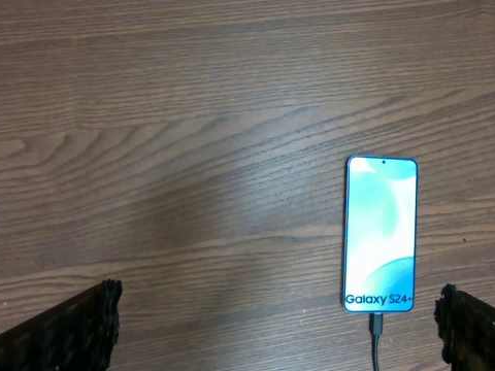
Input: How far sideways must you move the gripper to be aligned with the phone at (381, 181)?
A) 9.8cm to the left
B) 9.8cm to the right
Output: B
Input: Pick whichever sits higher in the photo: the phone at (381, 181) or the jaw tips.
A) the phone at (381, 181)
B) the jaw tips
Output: A
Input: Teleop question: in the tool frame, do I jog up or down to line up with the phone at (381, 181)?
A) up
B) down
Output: B
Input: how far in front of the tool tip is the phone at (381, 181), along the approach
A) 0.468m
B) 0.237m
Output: B
